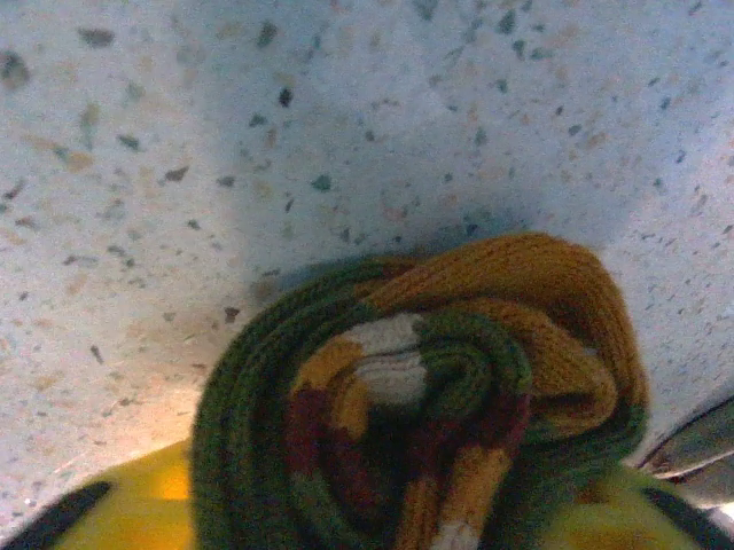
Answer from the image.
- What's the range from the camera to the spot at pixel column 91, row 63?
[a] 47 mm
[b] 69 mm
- a
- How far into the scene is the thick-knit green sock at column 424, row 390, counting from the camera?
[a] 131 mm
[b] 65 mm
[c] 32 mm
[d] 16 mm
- b
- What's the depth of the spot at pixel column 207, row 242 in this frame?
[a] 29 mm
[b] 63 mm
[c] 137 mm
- b
